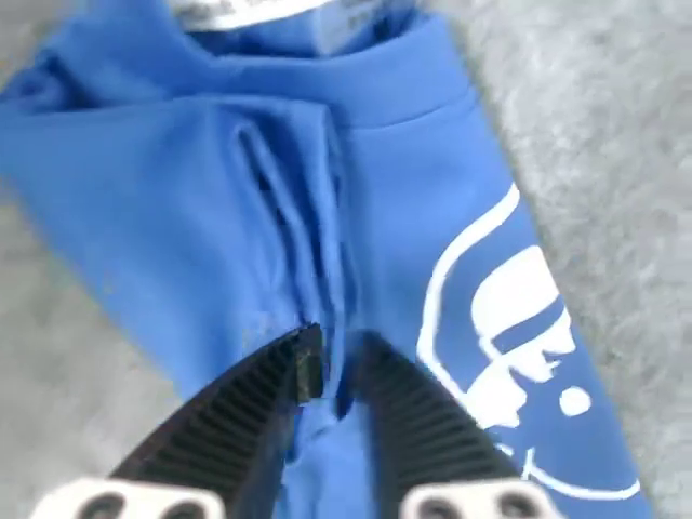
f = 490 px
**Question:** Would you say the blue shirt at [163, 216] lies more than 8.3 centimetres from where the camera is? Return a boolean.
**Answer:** true

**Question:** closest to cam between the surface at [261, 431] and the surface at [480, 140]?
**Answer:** surface at [261, 431]

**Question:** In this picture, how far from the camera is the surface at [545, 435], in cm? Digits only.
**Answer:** 18.4

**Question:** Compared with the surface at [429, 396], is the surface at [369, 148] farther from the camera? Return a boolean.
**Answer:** true

